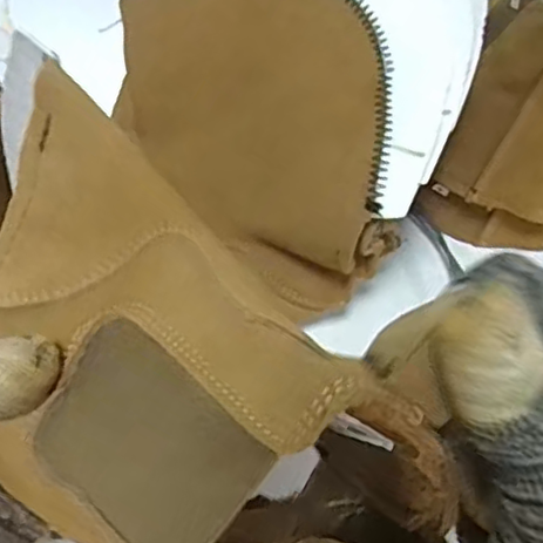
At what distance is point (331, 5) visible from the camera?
0.372 meters

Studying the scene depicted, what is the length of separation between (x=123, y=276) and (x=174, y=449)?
0.066 metres

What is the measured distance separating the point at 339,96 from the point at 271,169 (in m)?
0.047

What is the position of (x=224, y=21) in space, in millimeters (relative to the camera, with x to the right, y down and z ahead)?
(-23, -122, 384)

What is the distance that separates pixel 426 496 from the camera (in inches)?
7.41

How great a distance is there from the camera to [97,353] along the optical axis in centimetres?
21.7

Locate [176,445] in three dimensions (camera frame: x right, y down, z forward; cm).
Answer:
(-2.4, 4.4, 18.8)

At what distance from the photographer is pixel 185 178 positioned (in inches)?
15.46

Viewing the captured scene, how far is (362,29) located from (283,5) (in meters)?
0.042

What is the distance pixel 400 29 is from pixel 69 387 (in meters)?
0.237

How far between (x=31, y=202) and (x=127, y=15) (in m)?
0.184

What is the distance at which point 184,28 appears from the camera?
0.390 metres

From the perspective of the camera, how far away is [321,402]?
160mm

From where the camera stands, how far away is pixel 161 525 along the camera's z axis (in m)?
0.174

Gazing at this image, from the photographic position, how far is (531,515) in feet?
0.529

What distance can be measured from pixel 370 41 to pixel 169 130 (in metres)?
0.110

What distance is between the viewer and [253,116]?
0.378 meters

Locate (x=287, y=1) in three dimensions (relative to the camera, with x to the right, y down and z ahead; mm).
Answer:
(8, -130, 377)
